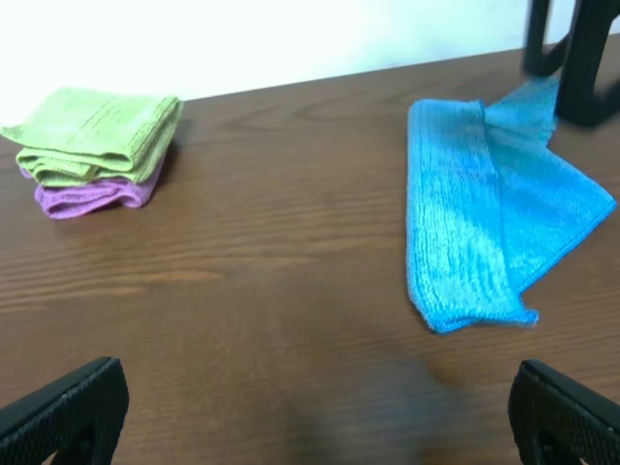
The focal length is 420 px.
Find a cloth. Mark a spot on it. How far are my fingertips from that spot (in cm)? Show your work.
Where the fingertips would meet: at (310, 381), depth ≈ 9.5 cm
Cloth: at (505, 207), depth ≈ 33.6 cm
Forward = object depth − fingertip depth = 33.6 − 9.5 = 24.1 cm
Right of the fingertips ≈ 15.4 cm
Down from the fingertips ≈ -5.5 cm
Total distance = √(forward² + right² + down²) = √(24.1² + 15.4² + (-5.5)²) = 29.1 cm
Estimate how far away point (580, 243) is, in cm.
31.4
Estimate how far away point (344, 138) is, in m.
0.464
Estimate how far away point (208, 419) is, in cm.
24.2
